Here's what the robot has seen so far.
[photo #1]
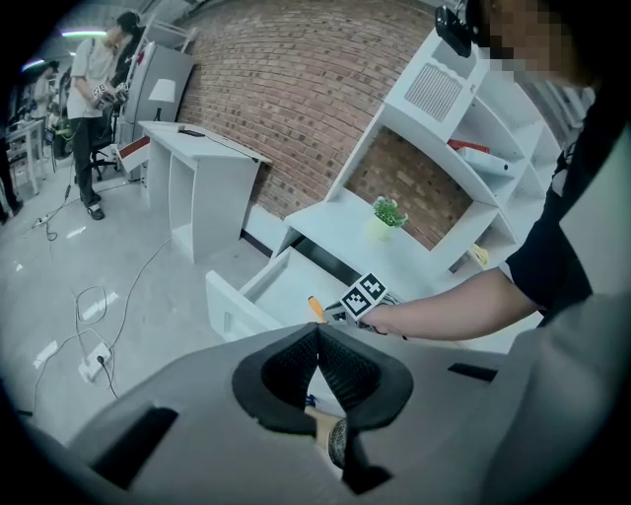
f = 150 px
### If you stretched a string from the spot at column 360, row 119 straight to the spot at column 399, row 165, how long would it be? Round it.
36 centimetres

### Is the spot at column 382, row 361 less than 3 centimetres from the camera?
No

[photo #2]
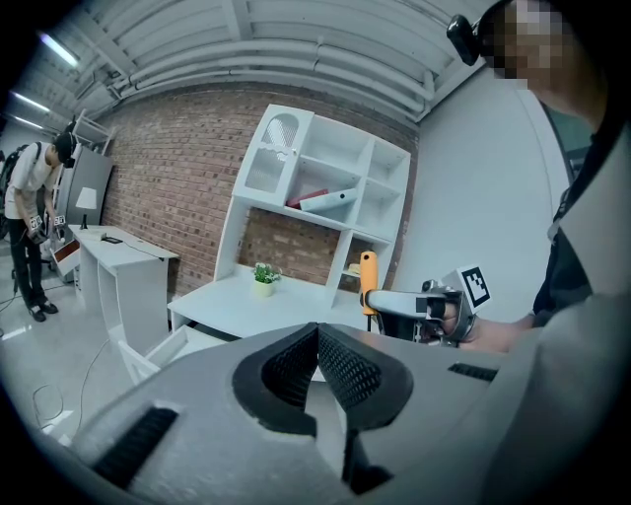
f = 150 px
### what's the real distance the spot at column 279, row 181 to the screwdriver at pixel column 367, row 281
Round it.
74 centimetres

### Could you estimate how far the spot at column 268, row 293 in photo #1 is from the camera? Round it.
43 centimetres

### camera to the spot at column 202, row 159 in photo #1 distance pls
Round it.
52 centimetres

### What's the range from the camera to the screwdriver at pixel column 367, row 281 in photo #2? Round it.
20 centimetres

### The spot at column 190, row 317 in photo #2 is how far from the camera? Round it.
43 centimetres

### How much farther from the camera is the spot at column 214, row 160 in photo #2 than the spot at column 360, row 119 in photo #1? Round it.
28 centimetres

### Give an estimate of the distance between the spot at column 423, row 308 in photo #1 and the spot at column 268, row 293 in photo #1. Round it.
39 centimetres

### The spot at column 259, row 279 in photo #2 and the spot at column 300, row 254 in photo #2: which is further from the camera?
The spot at column 300, row 254 in photo #2

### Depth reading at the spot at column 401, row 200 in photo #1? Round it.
83 centimetres

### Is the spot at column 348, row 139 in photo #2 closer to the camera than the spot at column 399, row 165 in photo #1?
No

